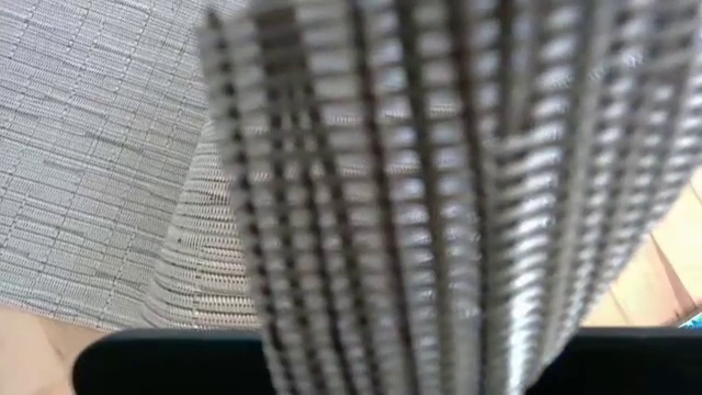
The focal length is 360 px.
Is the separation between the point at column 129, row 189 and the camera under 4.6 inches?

Nope

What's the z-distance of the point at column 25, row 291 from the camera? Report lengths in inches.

6.9 inches

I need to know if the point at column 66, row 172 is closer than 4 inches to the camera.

Nope

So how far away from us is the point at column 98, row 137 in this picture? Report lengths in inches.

7.4 inches

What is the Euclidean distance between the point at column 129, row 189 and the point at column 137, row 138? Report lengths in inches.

1.1 inches

